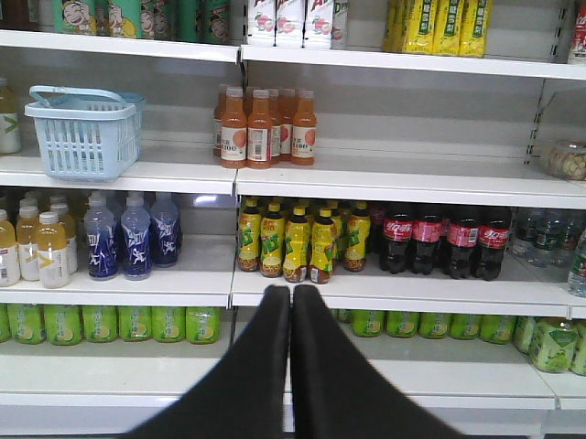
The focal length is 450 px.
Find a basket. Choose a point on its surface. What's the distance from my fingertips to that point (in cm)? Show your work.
Where the fingertips would meet: pixel (291, 318), depth: about 12.0 cm
Basket: pixel (88, 127), depth: about 93.3 cm
Forward = object depth - fingertip depth = 93.3 - 12.0 = 81.3 cm
Right of the fingertips: about -41.5 cm
Down from the fingertips: about -19.1 cm
Total distance = sqrt(forward^2 + right^2 + down^2) = sqrt(81.3^2 + (-41.5)^2 + (-19.1)^2) = 93.3 cm
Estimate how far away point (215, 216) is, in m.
1.465
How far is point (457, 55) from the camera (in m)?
1.077
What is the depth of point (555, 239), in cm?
139.0
